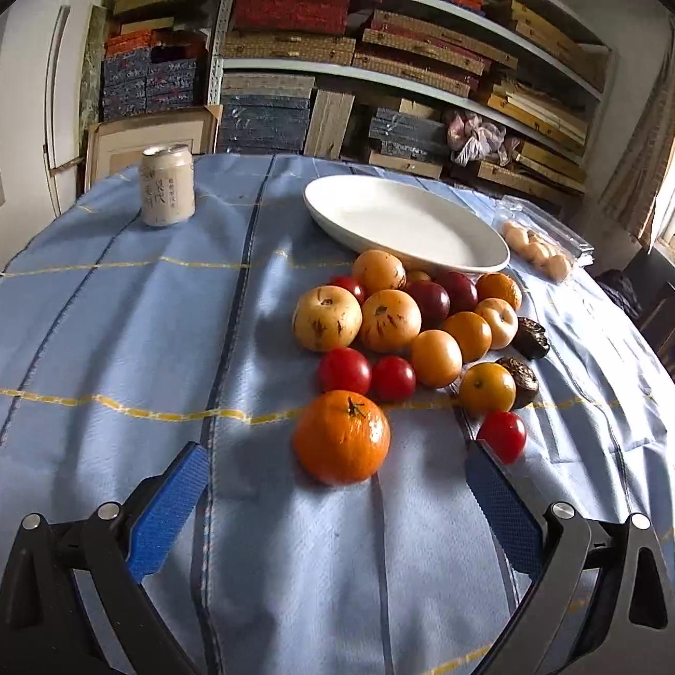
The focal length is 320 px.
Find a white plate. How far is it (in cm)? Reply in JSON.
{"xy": [466, 257], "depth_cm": 35.6}
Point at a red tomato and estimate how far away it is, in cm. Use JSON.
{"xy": [502, 435], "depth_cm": 16.1}
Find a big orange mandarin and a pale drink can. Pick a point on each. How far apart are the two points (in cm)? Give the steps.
Big orange mandarin: at (341, 437), depth ≈ 13.4 cm
Pale drink can: at (166, 186), depth ≈ 26.7 cm
Gap across the image ≈ 27.9 cm
Depth gap = 26.7 - 13.4 = 13.3 cm
Total distance = √(gap across the image² + depth gap²) = √(27.9² + 13.3²) = 30.9 cm
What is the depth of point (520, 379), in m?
0.199
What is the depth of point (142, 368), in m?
0.177
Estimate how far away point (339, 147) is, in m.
1.235
